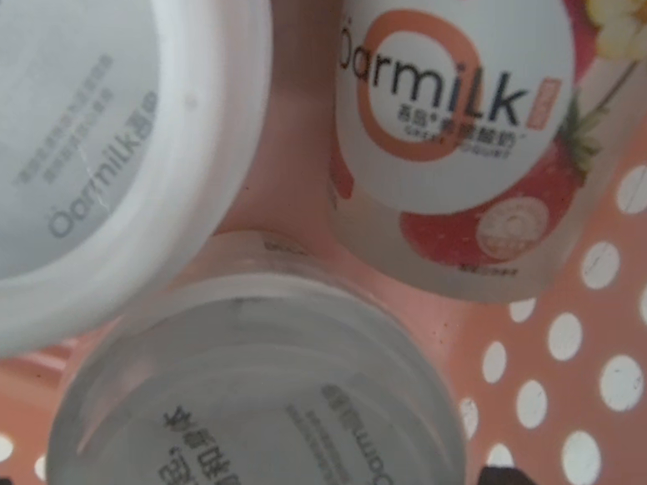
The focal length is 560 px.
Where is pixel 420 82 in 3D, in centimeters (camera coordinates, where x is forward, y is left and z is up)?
(9.7, -1.5, 2.5)

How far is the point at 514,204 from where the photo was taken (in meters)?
0.106

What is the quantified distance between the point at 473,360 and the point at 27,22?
0.136m

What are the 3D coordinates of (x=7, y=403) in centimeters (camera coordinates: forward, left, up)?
(14.1, 8.4, -4.1)

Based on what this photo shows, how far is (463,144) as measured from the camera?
0.328 ft

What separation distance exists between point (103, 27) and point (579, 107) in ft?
0.245

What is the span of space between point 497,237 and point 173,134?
67 mm

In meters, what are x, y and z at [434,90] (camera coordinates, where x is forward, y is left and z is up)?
(0.096, -0.018, 0.024)

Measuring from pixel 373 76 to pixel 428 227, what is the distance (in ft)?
0.092

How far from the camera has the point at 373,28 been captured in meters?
0.097

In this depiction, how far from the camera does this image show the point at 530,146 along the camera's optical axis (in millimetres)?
100

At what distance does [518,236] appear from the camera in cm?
11.0

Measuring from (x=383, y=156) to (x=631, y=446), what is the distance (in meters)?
0.064

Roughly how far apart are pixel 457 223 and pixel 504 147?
0.016 m

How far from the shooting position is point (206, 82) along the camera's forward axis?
62 millimetres

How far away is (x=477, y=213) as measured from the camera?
0.349 ft

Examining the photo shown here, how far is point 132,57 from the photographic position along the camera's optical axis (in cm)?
6.2

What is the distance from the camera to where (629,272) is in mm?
123
